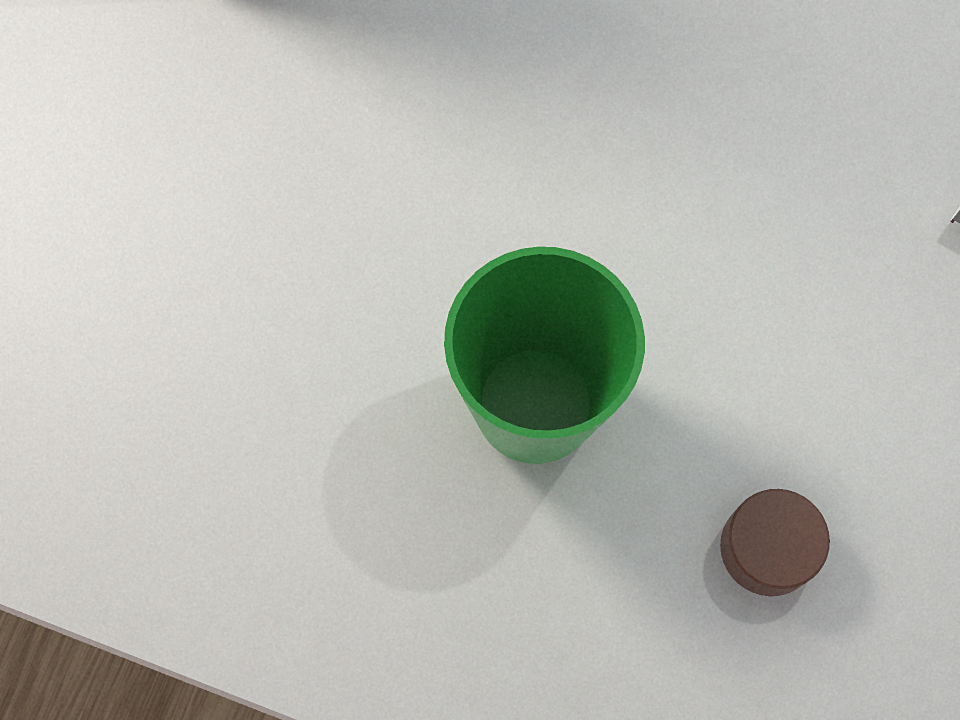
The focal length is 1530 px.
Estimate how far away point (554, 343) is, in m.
0.634
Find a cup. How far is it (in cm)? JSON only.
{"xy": [543, 350], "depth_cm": 64.3}
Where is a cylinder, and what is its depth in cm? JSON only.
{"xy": [775, 542], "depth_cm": 60.1}
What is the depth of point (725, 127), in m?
0.677
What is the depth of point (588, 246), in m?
0.661
